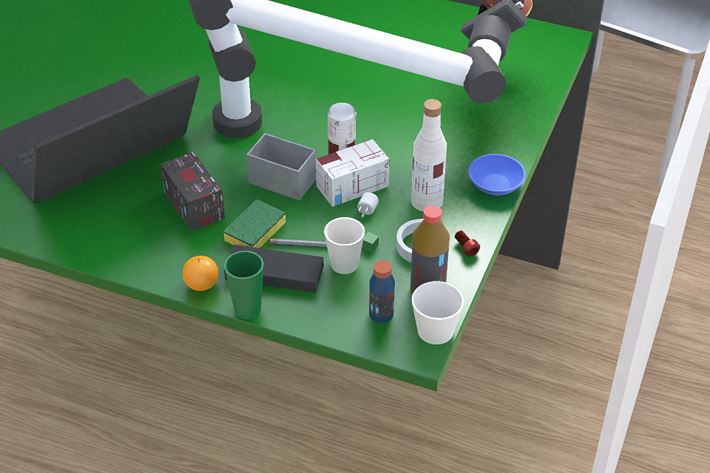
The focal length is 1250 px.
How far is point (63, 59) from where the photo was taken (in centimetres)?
266.0

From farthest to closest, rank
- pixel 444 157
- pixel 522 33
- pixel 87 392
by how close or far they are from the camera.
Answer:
pixel 87 392, pixel 522 33, pixel 444 157

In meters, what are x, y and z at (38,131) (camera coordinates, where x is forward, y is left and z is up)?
(2.469, 0.628, 0.207)

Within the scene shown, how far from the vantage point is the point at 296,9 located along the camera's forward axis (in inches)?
90.18

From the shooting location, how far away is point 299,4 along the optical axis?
2811 millimetres

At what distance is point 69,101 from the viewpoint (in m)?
2.538

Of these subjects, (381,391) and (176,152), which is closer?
(176,152)

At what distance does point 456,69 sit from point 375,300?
0.493 m

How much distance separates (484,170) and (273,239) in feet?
1.440

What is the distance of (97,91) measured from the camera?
8.407 ft

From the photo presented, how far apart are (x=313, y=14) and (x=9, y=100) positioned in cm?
69.9

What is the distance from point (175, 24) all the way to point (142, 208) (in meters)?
0.595

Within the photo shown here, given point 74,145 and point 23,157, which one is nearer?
point 74,145

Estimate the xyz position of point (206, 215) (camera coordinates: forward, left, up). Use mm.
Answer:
(2279, 271, 39)

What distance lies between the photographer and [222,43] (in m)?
2.331

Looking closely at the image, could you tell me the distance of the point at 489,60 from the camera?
231.0 centimetres

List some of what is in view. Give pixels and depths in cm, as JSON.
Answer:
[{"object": "bolt", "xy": [467, 244], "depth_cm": 222.2}, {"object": "bottle", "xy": [430, 250], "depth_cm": 207.0}]

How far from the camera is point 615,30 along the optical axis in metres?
3.253
